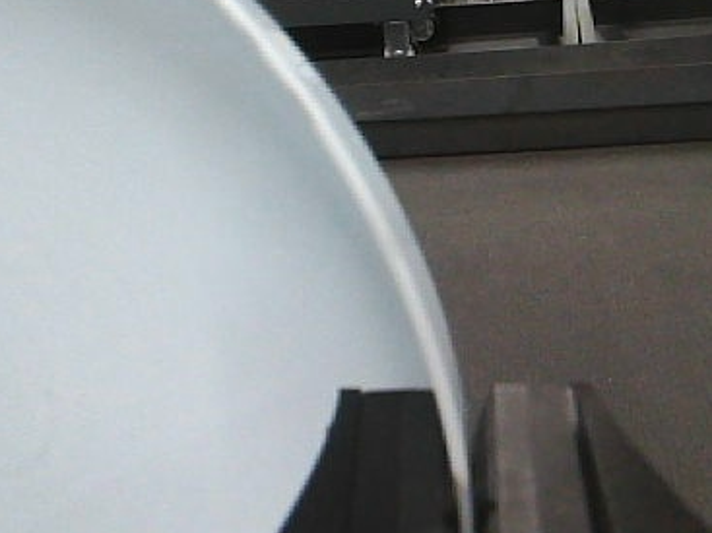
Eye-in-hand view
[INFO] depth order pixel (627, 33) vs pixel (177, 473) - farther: Pixel (627, 33).
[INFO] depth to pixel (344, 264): 0.141 metres.
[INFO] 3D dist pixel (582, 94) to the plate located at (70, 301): 0.858 metres.
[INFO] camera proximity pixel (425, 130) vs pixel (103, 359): Pixel (103, 359).
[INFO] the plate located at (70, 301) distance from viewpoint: 0.175 metres.
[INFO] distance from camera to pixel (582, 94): 0.965 metres.
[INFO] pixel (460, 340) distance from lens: 0.672 metres.
